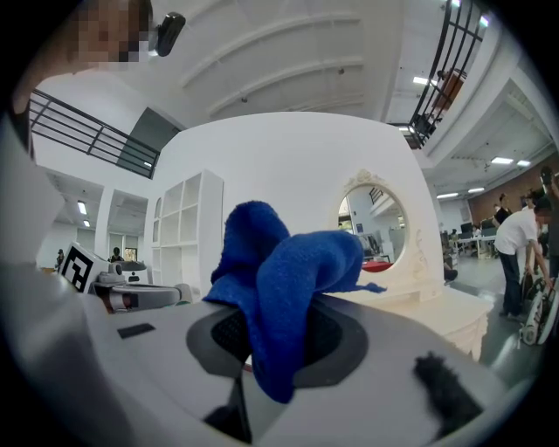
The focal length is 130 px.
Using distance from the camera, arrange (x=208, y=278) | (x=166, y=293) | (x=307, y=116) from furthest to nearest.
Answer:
(x=307, y=116) > (x=208, y=278) > (x=166, y=293)

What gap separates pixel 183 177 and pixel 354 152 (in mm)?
2040

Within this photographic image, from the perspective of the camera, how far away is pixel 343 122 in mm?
920

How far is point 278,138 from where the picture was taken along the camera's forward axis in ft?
3.613

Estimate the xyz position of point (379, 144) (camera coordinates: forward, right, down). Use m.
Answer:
(0.788, 0.763, -0.632)

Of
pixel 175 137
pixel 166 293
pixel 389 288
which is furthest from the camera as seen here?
pixel 175 137

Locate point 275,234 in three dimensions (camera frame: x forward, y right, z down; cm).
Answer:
(9.8, -0.4, 0.7)

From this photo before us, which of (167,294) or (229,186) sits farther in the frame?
(229,186)

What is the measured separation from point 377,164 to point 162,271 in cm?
213.5

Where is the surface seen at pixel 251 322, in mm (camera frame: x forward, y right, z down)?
(75, -20, 65)

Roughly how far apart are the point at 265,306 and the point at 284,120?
1.526m

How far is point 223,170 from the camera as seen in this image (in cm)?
126.1

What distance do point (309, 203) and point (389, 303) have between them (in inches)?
32.26

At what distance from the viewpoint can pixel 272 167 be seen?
3.480ft

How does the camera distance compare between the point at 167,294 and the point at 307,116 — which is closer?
the point at 167,294

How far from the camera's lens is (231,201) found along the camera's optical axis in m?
1.147

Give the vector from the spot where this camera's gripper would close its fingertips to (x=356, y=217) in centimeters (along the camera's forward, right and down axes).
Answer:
(69.5, 50.6, -10.4)

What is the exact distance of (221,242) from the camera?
3.609ft

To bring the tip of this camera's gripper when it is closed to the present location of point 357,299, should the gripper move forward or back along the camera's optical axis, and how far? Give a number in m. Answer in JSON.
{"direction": "forward", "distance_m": 0.560}

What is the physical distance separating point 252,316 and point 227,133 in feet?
6.256

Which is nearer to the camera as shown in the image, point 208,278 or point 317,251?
point 317,251

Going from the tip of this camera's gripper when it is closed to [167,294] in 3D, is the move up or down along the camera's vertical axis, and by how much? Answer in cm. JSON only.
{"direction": "down", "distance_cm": 4.8}

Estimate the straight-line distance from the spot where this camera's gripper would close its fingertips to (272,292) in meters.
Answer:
0.035

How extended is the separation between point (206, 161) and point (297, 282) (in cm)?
183.0

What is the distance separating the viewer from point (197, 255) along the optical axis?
0.866 m

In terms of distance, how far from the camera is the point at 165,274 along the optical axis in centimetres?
105.3

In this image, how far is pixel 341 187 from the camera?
31.48 inches
